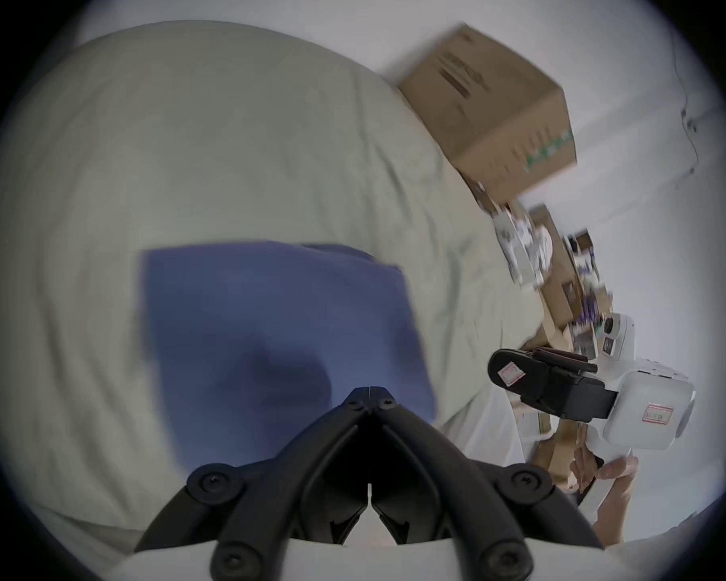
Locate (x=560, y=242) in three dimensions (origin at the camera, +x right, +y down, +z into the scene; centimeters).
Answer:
(140.6, -35.1, 119.7)

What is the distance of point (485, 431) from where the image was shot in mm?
257

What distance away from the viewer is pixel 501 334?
42.0 centimetres

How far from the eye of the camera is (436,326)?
0.288 meters

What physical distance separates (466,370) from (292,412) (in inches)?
10.25

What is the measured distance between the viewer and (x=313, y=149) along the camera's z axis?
26.5 centimetres

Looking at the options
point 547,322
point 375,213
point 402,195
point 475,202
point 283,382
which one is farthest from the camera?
point 547,322

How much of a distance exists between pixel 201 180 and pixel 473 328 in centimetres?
41.7

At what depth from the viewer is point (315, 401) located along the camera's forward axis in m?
0.149

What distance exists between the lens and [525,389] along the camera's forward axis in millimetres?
154

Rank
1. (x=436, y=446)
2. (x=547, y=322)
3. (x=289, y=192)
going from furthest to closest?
1. (x=547, y=322)
2. (x=289, y=192)
3. (x=436, y=446)

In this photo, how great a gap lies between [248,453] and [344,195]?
0.279 m

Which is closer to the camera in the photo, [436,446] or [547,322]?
[436,446]

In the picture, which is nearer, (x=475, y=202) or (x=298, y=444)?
(x=298, y=444)

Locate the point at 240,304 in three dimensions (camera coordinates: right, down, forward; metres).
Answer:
(-0.084, 0.009, 0.141)

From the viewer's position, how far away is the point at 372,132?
0.386m

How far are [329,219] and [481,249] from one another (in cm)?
42.0

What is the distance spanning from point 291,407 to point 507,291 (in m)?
0.587

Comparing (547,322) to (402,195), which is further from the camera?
(547,322)

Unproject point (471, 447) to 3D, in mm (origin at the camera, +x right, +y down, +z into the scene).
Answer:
(148, 215, 240)

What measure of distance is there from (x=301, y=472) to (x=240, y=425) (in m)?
0.101

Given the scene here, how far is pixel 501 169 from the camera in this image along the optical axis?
699mm

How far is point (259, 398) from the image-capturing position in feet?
0.434
